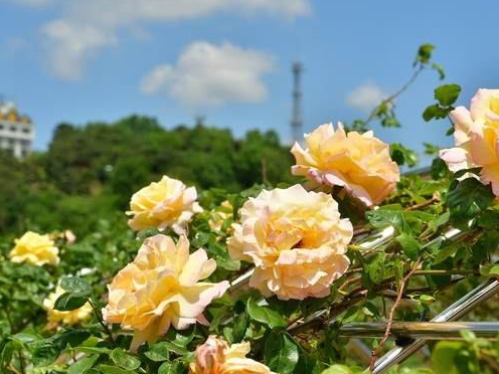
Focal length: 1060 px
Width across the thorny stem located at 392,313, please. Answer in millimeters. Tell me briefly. Around 4 mm, I'd say.
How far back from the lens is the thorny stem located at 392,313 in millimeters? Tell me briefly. Looks like 1070 mm.
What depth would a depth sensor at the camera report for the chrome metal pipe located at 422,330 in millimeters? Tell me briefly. Around 1035 mm.
